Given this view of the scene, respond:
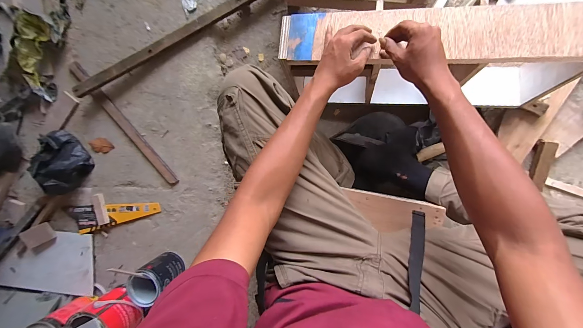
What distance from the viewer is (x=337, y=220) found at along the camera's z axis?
45.2 cm

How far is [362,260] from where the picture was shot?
0.429 m

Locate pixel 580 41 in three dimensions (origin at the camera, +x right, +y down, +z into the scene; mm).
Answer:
(489, -207, 419)

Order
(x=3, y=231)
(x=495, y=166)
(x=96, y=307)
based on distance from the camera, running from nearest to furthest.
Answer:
1. (x=495, y=166)
2. (x=96, y=307)
3. (x=3, y=231)

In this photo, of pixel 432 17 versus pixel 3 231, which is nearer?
pixel 432 17

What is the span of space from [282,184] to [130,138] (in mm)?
669

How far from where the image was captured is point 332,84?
1.421 feet

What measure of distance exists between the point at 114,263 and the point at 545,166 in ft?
4.388

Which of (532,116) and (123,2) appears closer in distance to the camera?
(532,116)

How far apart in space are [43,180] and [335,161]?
35.83 inches

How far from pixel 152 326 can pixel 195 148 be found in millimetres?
639

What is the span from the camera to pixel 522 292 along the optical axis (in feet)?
0.821

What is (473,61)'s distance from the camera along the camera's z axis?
45.1 cm

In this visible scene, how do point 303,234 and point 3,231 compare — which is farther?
point 3,231

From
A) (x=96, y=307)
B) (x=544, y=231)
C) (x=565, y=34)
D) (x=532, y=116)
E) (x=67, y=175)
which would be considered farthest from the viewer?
(x=67, y=175)

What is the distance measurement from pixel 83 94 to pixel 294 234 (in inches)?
32.23

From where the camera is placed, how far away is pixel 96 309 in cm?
71.9

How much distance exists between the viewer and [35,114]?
2.781 feet

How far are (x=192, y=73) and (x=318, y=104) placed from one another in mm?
520

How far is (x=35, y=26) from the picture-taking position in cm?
74.7

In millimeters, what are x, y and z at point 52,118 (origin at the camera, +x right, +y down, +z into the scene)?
(-821, -156, 848)

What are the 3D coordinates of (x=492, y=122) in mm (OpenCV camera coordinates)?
(550, -114, 676)

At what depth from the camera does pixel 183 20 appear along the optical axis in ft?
2.435
